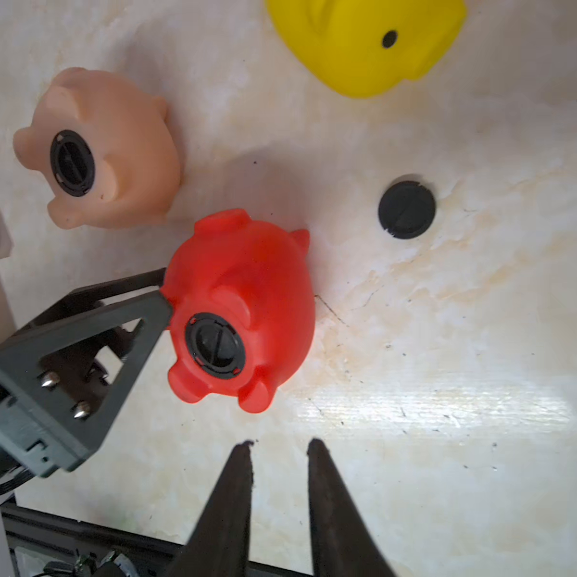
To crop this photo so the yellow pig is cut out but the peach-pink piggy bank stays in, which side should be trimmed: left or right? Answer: Right
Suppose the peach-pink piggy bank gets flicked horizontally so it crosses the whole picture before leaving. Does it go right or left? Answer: Right
